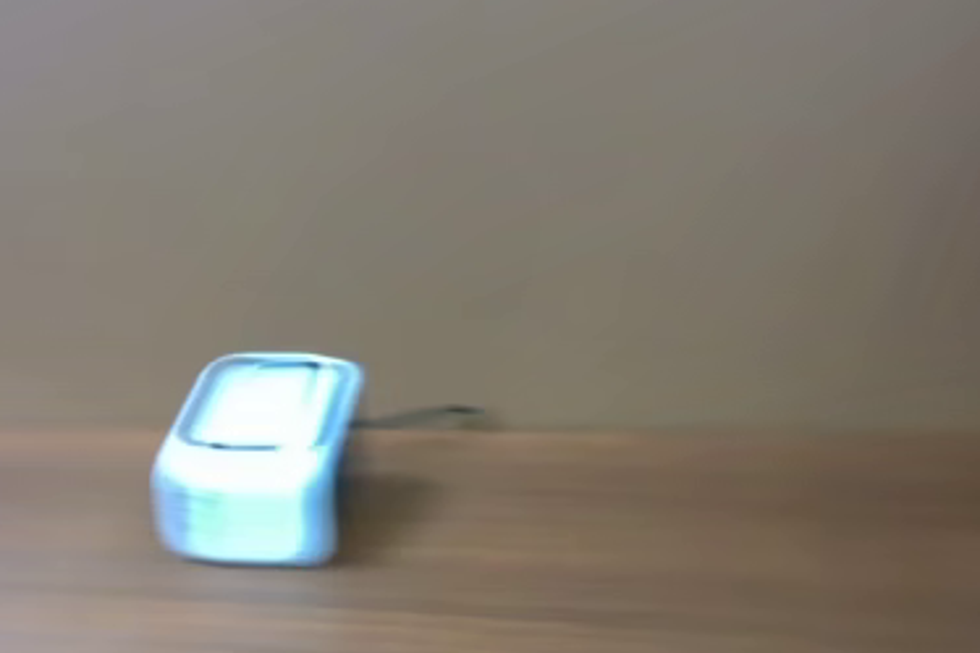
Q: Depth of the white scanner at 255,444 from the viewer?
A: around 0.492 m
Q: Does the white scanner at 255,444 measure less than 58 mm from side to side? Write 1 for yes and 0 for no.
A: 0
